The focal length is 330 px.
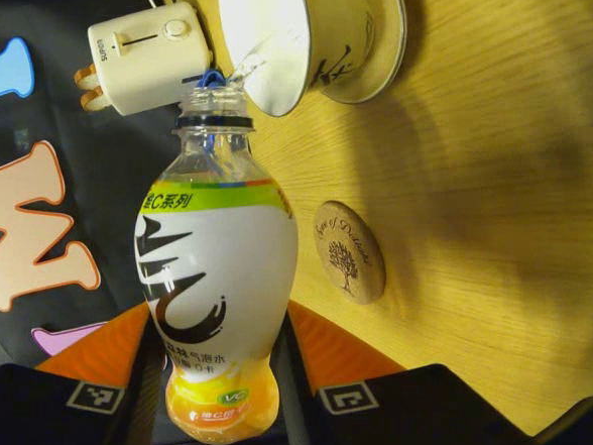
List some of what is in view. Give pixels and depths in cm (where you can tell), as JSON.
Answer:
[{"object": "round wooden coaster", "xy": [349, 266], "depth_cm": 25.1}, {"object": "uncapped water bottle", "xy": [216, 258]}, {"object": "white teacup", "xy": [299, 31]}]

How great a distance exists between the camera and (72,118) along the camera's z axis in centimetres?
51.5

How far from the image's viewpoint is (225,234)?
9.3 centimetres

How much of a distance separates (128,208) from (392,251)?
0.543m

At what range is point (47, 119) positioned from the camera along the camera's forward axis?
49.3cm

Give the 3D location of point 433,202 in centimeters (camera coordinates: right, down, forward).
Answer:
(7.0, -0.9, 15.4)

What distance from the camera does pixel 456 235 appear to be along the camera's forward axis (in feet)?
0.482

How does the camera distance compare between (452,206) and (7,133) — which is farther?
(7,133)

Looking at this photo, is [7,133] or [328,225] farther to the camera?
[7,133]

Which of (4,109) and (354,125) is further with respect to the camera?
(4,109)

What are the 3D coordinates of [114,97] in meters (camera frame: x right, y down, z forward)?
(-0.240, -0.188, 0.350)

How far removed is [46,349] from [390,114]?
0.821 metres

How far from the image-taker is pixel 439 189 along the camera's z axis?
0.480 ft

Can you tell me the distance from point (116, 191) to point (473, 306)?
0.622 meters

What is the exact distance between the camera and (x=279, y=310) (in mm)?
113

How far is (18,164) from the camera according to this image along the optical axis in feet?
1.558

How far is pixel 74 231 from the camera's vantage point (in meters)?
0.532

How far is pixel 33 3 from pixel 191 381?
0.850 metres
